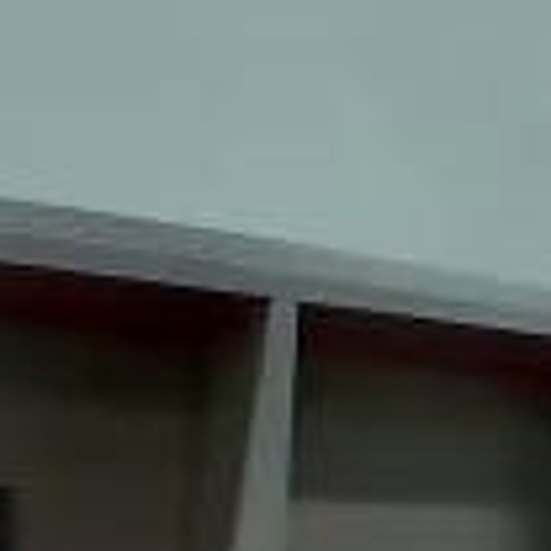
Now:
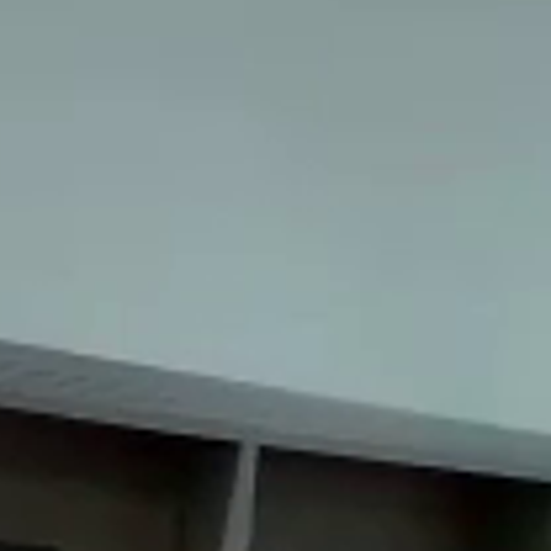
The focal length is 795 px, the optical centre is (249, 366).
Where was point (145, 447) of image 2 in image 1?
[128, 324]
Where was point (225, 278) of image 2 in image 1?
[244, 100]
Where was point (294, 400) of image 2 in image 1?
[340, 258]
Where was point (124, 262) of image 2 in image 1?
[98, 80]
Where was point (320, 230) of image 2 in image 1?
[374, 41]
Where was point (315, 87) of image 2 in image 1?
out of view
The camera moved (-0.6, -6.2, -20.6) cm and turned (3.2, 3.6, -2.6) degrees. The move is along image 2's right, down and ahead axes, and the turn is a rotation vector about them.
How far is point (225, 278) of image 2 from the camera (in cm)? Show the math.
In image 1: (244, 100)
Lens distortion: too large to triangulate
Estimated depth ~ 69.6 cm
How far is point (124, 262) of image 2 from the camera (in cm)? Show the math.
In image 1: (98, 80)
Lens distortion: too large to triangulate
Estimated depth ~ 66.2 cm
